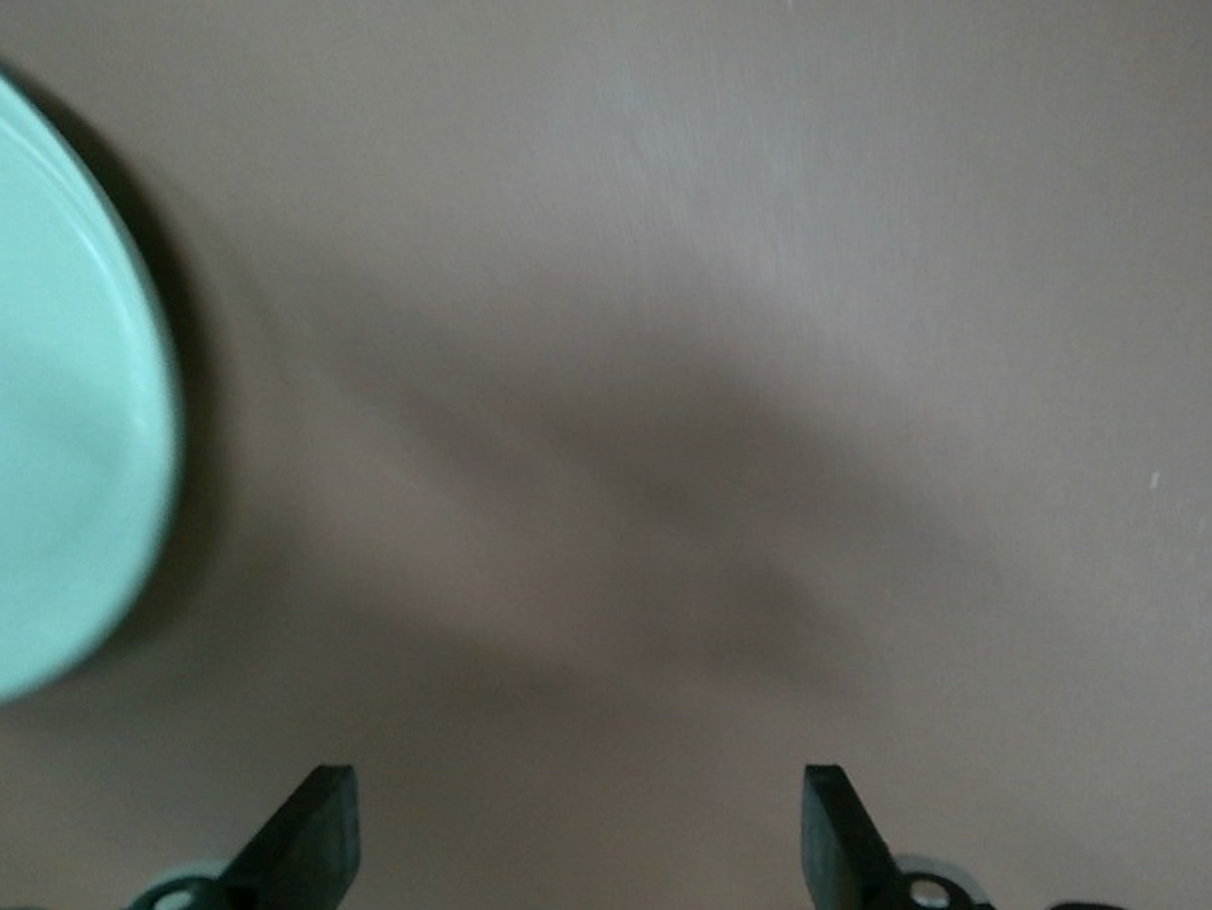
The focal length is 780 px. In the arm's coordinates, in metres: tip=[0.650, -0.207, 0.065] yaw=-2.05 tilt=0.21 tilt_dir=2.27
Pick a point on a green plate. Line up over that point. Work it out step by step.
Green plate: pixel (83, 405)
Where the gripper would land: (614, 626)
Gap right in the image ≈ -0.154 m
Gap up in the image ≈ 0.069 m
Image right, in the arm's axes = (cos(yaw), sin(yaw)) = (cos(-2.05), sin(-2.05)) = (-0.461, -0.887)
Image up, in the arm's axes = (-sin(yaw), cos(yaw)) = (0.887, -0.461)
Move = gap right · image right + gap up · image up = -0.154 · (-0.461, -0.887) + 0.069 · (0.887, -0.461) = (0.132, 0.105) m
Target = tip + move = (0.650, -0.207) + (0.132, 0.105) = (0.782, -0.102) m
Distance to move = √(0.132² + 0.105²) = 0.169 m
Lined up before the move (within 0.02 m)? 0.169 ≥ 0.02, so no
